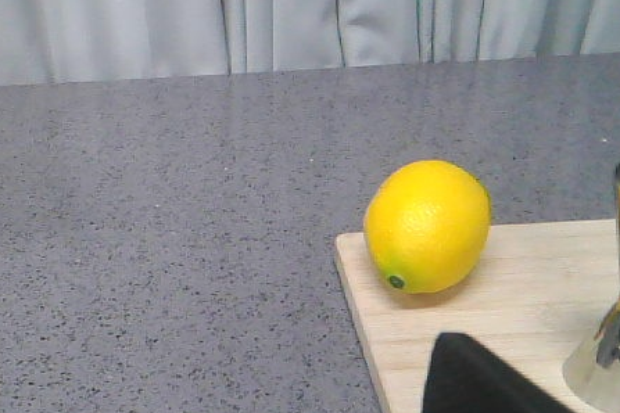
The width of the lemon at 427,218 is 0.064 m.
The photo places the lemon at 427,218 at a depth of 0.368 m.
